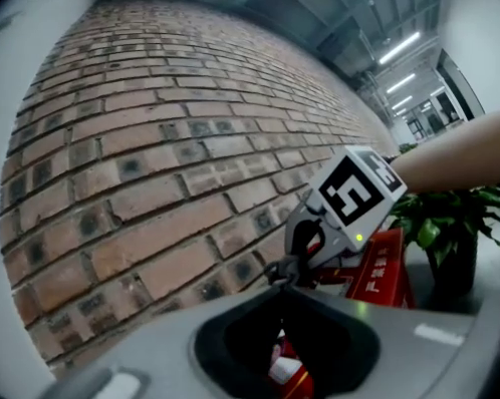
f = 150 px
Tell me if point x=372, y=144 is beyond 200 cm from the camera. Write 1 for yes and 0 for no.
0
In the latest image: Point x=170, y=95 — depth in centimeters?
31 cm
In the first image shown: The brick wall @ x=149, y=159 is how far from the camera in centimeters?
24 cm
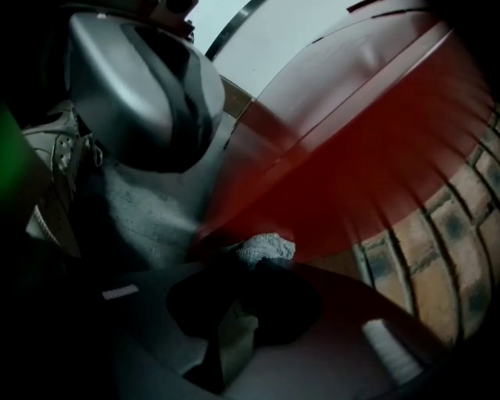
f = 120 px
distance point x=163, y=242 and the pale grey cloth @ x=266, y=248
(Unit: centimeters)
13 cm
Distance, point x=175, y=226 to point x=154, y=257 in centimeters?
5 cm
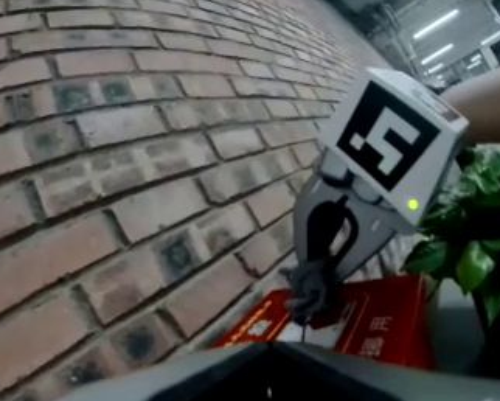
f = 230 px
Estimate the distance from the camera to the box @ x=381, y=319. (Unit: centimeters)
14 cm
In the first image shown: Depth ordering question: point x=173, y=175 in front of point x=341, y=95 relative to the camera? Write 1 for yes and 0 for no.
1
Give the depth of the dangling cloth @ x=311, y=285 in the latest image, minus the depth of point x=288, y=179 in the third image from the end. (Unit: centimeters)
-18 cm
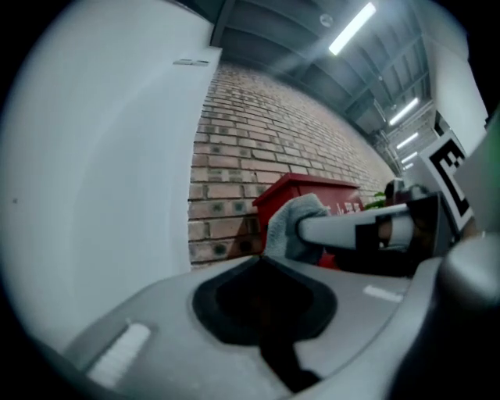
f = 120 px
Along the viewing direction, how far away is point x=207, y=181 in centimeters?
37 cm
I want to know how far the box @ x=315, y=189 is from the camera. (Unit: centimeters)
24 cm
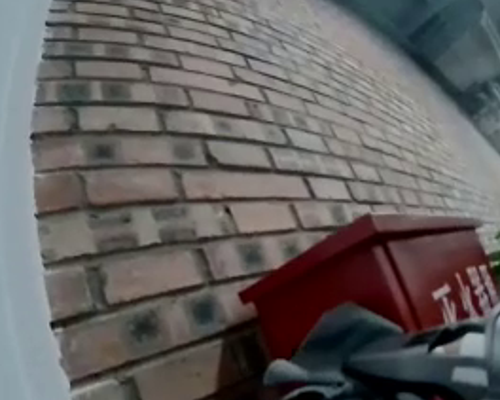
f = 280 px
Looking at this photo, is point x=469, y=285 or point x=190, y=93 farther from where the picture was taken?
point x=190, y=93
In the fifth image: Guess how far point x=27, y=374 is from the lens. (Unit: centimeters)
19 cm
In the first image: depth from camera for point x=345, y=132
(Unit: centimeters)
82 cm
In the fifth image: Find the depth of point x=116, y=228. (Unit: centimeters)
32 cm
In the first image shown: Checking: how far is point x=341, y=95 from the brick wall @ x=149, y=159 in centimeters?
196 cm
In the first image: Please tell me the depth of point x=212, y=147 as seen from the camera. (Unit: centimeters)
31 cm
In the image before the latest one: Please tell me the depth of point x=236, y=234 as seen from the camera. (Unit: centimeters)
35 cm
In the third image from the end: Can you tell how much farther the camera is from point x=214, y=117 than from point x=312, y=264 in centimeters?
17 cm
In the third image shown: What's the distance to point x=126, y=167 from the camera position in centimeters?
26 cm
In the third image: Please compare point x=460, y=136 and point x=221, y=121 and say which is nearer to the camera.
point x=460, y=136
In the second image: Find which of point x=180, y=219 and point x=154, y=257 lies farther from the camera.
point x=180, y=219
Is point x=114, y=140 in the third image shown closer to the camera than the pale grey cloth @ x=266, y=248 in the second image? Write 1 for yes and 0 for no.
0
